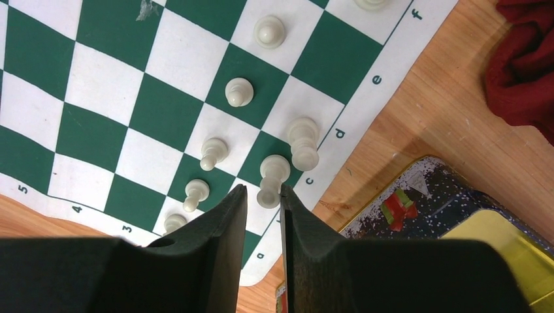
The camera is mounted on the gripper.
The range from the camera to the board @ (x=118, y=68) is 15.7 centimetres.
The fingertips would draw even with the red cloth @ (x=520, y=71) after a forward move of 3.8 centimetres.
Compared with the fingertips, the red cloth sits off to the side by 12.6 centimetres right.
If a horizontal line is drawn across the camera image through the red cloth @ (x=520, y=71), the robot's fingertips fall below it.
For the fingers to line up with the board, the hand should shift 8.2 centimetres left.
